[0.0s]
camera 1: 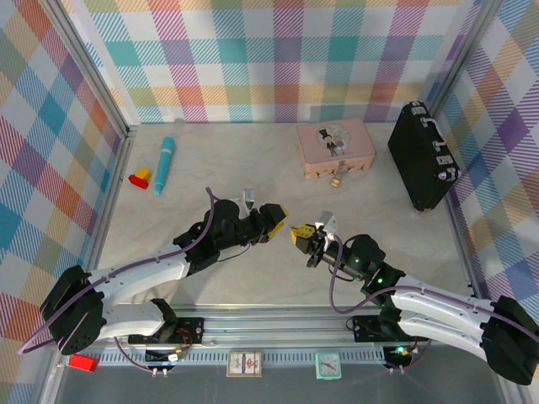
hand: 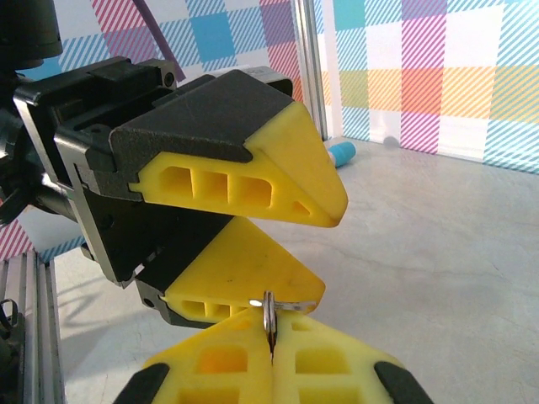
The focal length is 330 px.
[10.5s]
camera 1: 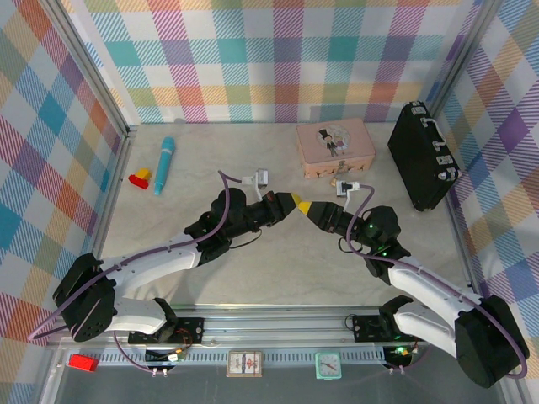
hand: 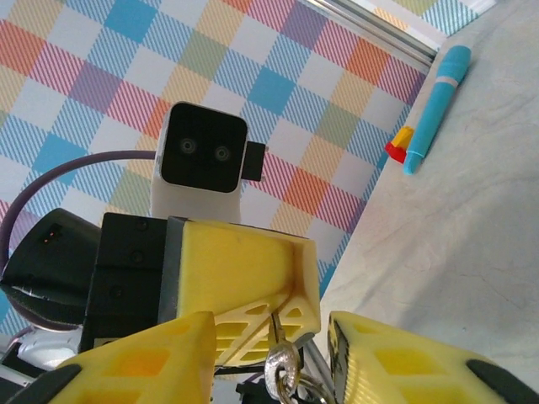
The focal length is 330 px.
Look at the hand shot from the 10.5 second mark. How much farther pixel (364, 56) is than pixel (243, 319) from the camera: 70 centimetres.
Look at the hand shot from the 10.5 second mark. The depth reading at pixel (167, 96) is 74 centimetres.
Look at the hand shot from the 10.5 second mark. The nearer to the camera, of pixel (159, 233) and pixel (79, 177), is pixel (159, 233).
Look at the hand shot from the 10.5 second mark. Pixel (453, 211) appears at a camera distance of 44 centimetres.
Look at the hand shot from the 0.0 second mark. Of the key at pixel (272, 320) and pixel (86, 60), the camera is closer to the key at pixel (272, 320).
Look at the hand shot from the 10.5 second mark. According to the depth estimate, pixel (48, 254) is 19 centimetres from the camera.
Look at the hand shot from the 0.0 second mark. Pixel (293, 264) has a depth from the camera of 15 centimetres.
